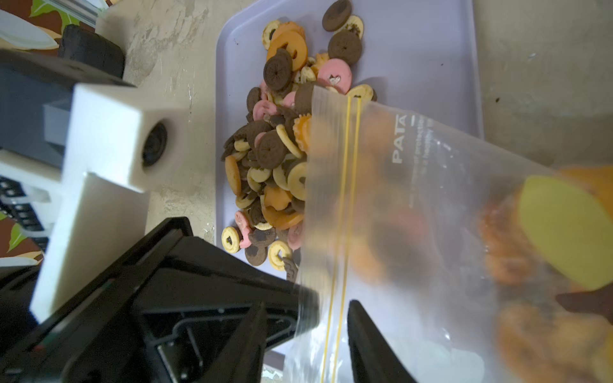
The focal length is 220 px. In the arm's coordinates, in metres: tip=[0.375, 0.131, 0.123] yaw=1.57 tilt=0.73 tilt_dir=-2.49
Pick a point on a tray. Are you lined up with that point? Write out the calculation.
Tray: pixel (418, 61)
Where the gripper would land, going straight down: (365, 263)
Gap right in the image ≈ 0.048 m
Gap up in the image ≈ 0.157 m
Image right, in the arm's axes = (cos(yaw), sin(yaw)) = (cos(1.57), sin(1.57)) = (0.001, 1.000)
Image up, in the arm's axes = (-sin(yaw), cos(yaw)) = (-1.000, 0.001)
Move = gap right * image right + gap up * image up = 0.048 * (0.001, 1.000) + 0.157 * (-1.000, 0.001) = (-0.157, 0.048) m
New position = tip + move = (0.375, 0.131) + (-0.157, 0.048) = (0.218, 0.179) m
Length of the move = sqrt((-0.157)^2 + 0.048^2) = 0.164 m
Lined up (within 0.02 m)? 0.164 >= 0.02, so no
